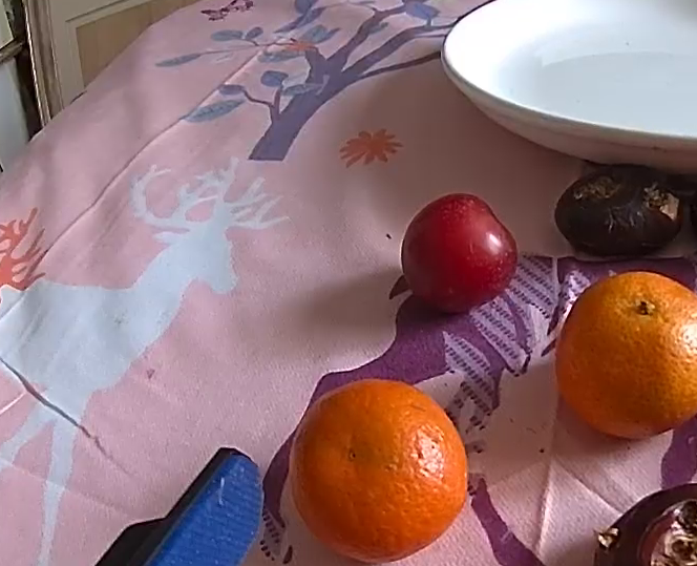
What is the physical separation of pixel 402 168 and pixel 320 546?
18.8cm

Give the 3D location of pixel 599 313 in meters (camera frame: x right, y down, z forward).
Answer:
(0.064, 0.008, 0.156)

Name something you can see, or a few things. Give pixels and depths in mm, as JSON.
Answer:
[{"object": "white plate", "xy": [680, 80], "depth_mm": 305}, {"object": "desk", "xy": [8, 237], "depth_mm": 337}]

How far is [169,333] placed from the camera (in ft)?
0.831

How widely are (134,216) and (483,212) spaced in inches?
7.63

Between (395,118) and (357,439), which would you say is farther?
(395,118)

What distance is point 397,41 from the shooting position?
1.430 feet

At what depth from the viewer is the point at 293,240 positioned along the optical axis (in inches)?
11.12

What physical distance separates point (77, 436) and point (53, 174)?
22.3cm

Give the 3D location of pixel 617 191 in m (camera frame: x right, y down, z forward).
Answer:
(0.097, -0.034, 0.220)

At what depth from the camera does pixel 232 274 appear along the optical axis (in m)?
0.274

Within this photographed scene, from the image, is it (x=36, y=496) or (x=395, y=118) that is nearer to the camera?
(x=36, y=496)

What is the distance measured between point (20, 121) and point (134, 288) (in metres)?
1.392

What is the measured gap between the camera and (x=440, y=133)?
0.320 meters

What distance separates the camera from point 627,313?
0.152 m

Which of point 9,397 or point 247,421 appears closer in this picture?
point 247,421

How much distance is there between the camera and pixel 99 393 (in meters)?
0.236

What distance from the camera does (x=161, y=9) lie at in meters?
1.240
